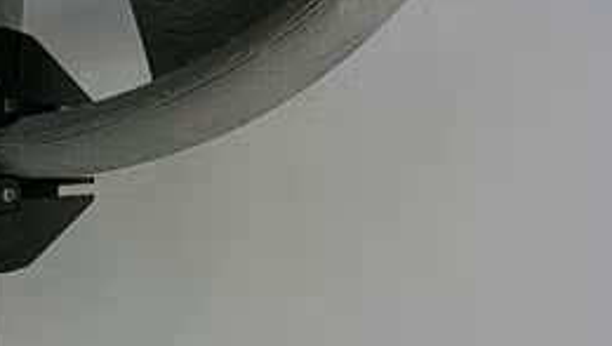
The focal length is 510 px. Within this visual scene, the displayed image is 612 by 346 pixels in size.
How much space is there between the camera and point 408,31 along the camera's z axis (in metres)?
0.340

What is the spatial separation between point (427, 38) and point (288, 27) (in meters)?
0.255

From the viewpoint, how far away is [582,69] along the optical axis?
0.336 m

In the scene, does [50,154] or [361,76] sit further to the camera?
[361,76]

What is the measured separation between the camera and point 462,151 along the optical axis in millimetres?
338

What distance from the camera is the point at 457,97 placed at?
0.339m

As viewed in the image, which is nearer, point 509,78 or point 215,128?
point 215,128

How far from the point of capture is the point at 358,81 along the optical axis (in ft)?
1.118

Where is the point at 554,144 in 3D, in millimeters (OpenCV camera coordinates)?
(164, -19, 336)

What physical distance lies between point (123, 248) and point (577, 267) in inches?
11.84

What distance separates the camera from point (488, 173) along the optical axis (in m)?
0.337

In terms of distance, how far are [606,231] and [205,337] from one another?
10.71 inches

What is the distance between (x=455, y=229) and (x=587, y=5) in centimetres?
17.5

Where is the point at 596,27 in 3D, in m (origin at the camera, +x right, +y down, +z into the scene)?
(0.194, -0.098, 0.336)

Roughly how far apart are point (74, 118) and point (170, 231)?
241mm

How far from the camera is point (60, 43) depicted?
13.67 inches

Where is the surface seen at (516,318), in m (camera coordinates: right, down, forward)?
(0.137, 0.095, 0.335)

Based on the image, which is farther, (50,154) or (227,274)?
(227,274)

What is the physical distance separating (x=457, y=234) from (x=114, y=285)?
23.2 cm

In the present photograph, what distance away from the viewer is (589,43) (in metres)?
0.336

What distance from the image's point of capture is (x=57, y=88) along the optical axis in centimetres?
12.6
